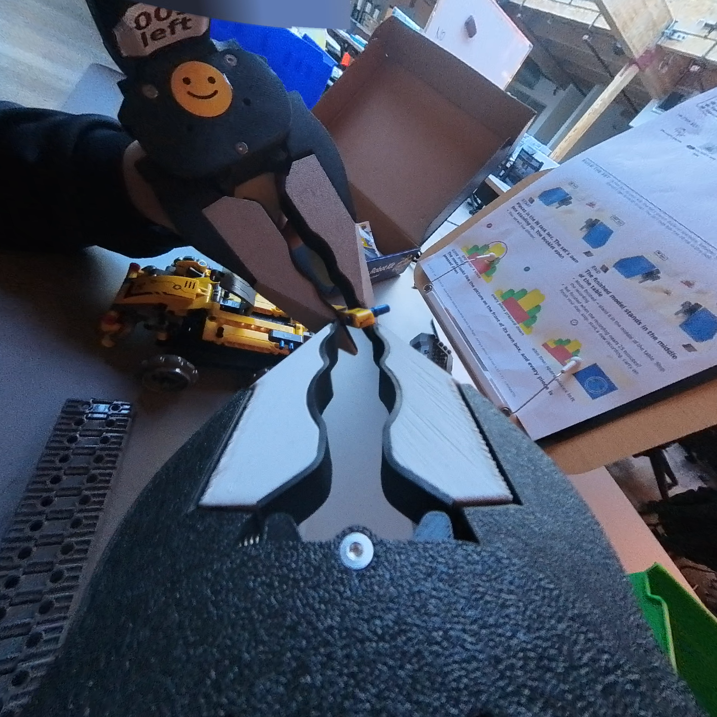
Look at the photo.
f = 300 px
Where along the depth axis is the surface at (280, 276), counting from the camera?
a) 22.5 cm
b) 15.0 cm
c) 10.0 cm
b
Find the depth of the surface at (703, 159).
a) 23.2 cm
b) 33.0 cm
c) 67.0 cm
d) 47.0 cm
b
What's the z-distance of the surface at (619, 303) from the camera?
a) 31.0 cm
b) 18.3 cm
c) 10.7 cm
a
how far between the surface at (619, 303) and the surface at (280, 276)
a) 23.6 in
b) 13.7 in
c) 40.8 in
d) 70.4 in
b
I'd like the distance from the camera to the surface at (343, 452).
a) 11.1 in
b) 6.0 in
a
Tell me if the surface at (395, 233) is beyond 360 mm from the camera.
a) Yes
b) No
a
